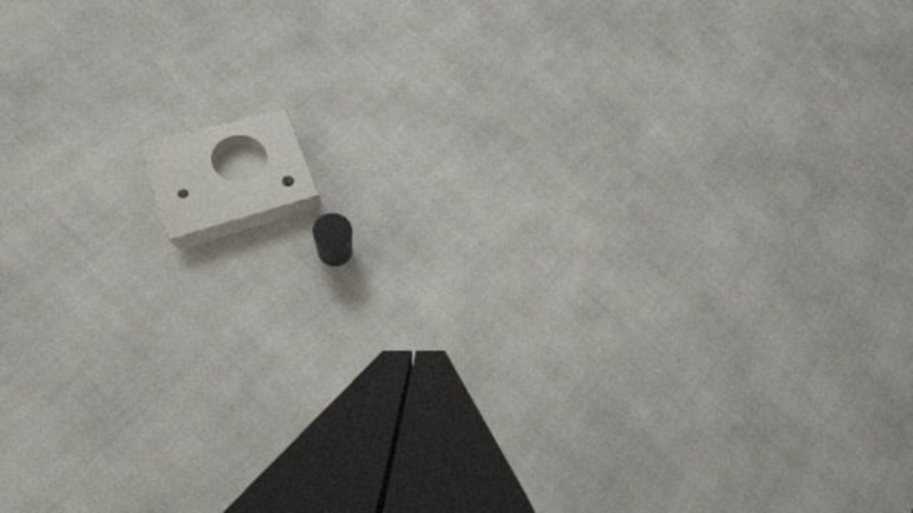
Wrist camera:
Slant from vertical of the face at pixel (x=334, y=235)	90 deg
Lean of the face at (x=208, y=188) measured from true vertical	90 deg
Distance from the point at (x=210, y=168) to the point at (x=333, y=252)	7 centimetres
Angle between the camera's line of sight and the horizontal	69 deg
